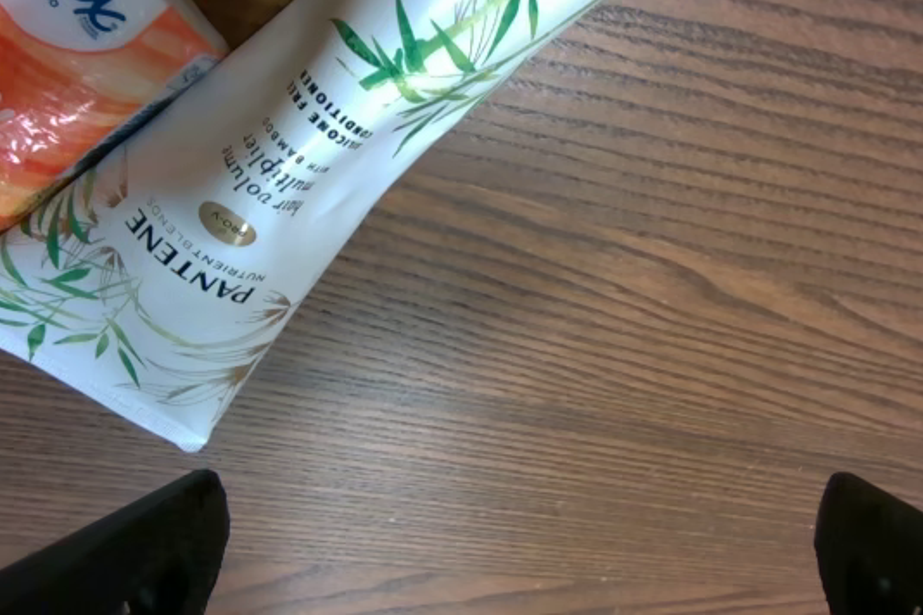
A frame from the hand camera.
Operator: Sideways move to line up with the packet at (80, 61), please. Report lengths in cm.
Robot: left 8.9
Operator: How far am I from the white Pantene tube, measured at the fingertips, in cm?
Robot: 10.2
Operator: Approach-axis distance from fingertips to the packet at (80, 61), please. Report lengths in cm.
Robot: 5.4
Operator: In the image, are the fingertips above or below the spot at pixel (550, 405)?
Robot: below
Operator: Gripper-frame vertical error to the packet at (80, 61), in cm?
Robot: up 6.7
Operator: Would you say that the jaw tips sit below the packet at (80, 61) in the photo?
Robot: yes
